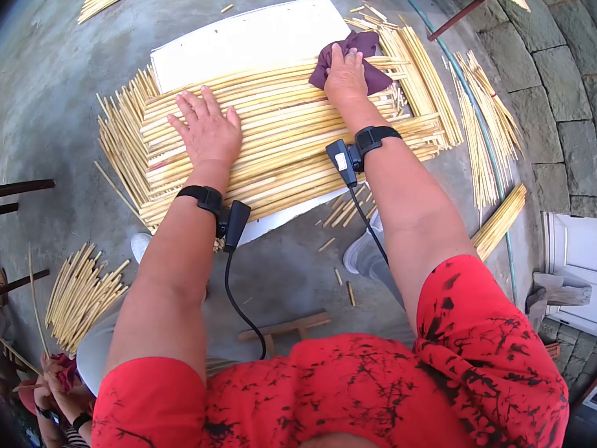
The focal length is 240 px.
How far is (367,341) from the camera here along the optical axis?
0.760 ft

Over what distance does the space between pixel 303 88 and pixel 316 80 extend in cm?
3.0

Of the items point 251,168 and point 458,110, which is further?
point 458,110

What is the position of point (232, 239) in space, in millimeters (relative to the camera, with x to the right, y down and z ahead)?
(-88, 21, 311)

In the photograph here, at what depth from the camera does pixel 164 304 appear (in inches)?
7.06

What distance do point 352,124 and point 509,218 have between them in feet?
3.37

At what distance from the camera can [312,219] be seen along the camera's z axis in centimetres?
67.2

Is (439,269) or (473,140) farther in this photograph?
(473,140)

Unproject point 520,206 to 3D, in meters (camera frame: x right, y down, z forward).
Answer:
(1.095, -0.078, 0.817)

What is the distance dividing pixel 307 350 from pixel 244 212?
0.666 ft

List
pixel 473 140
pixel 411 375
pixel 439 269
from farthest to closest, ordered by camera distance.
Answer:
pixel 473 140
pixel 439 269
pixel 411 375

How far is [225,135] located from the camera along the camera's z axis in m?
0.34

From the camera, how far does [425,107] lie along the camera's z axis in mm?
672

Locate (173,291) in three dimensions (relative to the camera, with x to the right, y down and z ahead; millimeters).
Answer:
(-115, 62, 194)

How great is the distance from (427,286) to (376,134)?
0.20 meters

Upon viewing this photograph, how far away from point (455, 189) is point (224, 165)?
818mm

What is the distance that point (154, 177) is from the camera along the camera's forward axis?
344 millimetres

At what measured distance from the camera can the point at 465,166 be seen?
0.76 m

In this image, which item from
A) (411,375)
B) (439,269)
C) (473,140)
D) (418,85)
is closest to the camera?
(411,375)

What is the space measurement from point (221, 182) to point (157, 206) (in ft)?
0.43

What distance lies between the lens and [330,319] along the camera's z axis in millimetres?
723

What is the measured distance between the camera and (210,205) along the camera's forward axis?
0.28 metres
